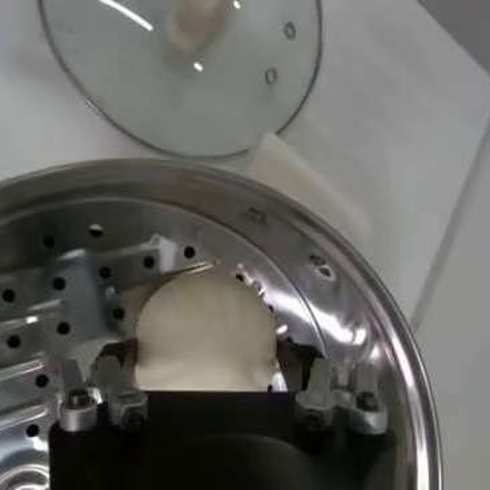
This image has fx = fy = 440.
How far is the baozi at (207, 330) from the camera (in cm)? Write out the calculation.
Real size: about 7.4 cm
Endpoints: (136, 330), (276, 330)
Size in pixels = 276 - 136 = 140 px
Depth = focal length * real size / size in pixels = 440 * 7.4 / 140 = 23.3 cm
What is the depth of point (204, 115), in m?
0.405
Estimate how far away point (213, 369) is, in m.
0.221
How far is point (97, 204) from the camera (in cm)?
23.0
